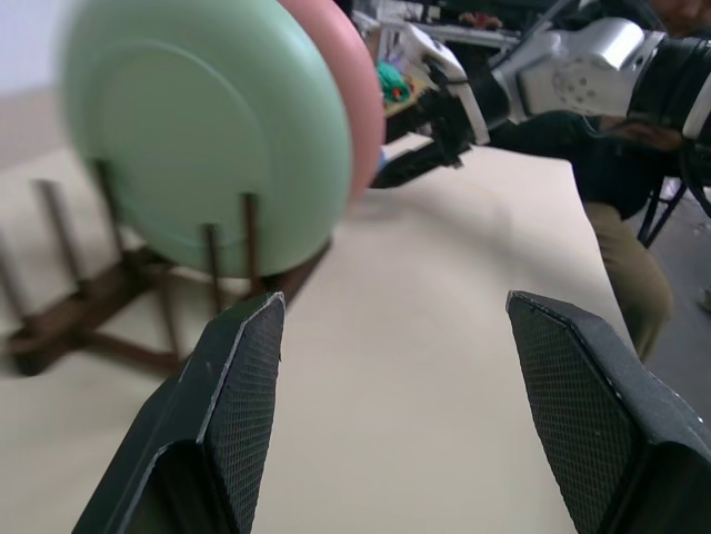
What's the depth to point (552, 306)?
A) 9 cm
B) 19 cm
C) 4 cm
A)
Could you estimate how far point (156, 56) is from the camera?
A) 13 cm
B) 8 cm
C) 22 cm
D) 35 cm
C)
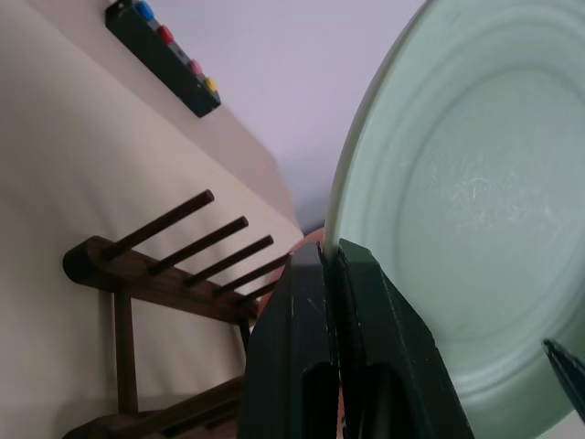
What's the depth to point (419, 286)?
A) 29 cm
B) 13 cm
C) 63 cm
B)
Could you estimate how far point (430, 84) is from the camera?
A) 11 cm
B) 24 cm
A)
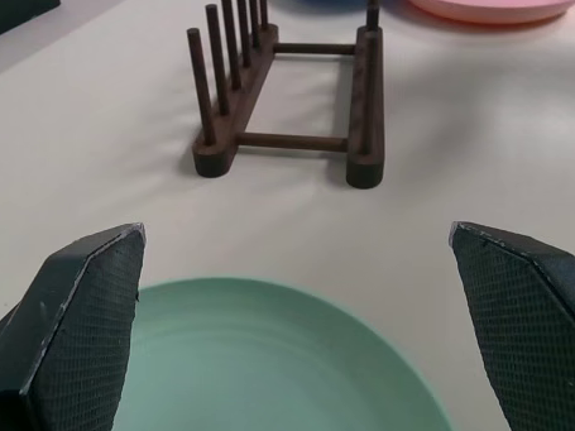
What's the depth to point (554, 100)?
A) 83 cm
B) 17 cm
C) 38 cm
C)
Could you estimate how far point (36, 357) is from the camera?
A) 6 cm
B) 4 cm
A)
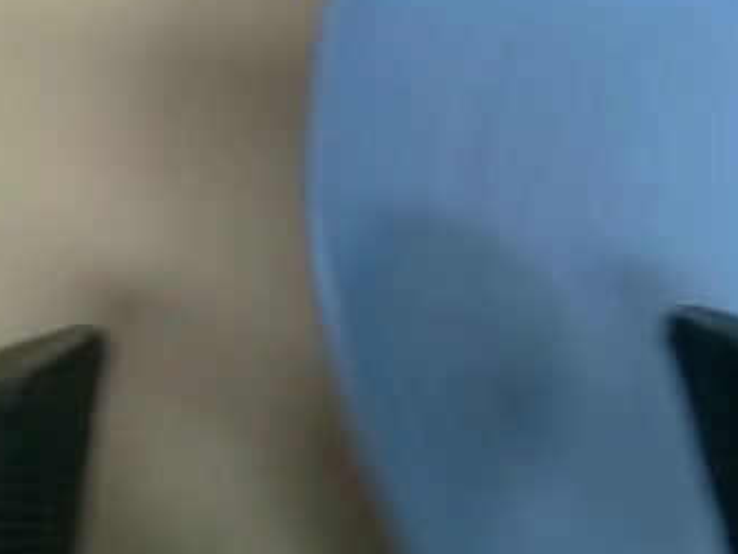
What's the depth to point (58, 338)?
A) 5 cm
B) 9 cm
B)
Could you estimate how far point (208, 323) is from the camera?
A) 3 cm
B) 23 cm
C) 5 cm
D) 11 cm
D)
